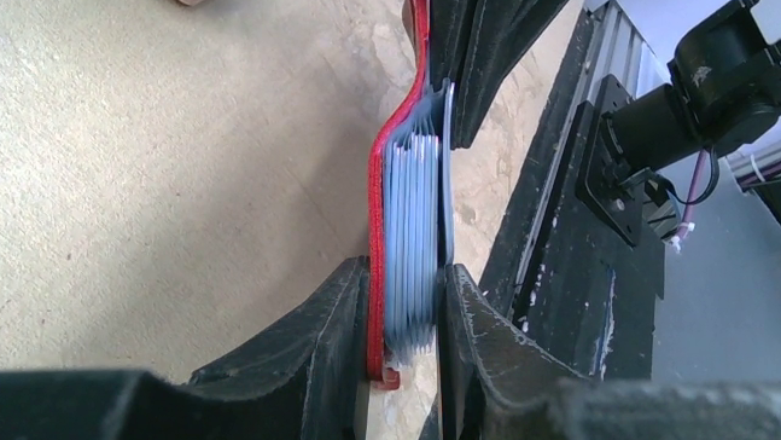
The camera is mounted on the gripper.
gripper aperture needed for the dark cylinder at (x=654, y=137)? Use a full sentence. The width of the dark cylinder at (x=654, y=137) is 5.9 centimetres.
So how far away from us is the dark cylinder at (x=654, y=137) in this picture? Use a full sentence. From where the picture was taken, the dark cylinder at (x=654, y=137) is about 42.0 centimetres away.
